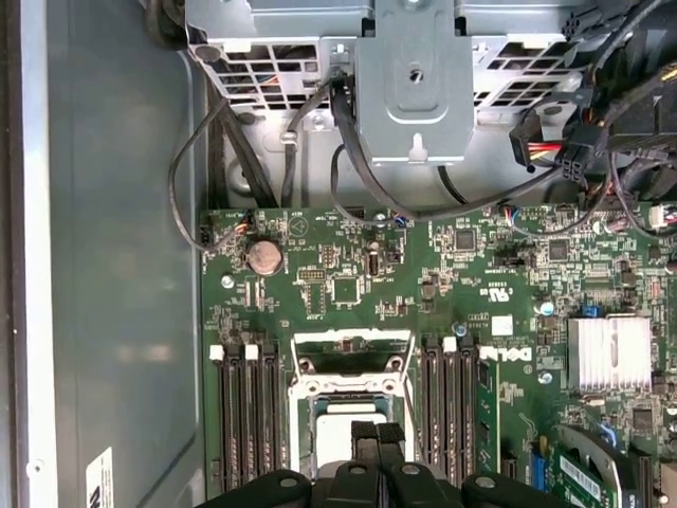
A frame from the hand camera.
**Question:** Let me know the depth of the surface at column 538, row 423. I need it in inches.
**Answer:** The surface at column 538, row 423 sits about 10.1in away.

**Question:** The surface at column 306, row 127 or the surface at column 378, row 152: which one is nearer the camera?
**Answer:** The surface at column 378, row 152, I think.

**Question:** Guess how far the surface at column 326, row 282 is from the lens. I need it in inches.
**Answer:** It's roughly 10.1in from the lens.

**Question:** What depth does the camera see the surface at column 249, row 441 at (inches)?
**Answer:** About 10.0in from the camera.

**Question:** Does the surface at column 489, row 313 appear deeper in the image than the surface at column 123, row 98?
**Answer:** yes

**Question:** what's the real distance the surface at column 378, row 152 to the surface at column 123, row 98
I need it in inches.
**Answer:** Close to 4.3in.

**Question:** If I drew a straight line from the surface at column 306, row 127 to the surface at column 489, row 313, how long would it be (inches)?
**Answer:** It's about 6.5in.

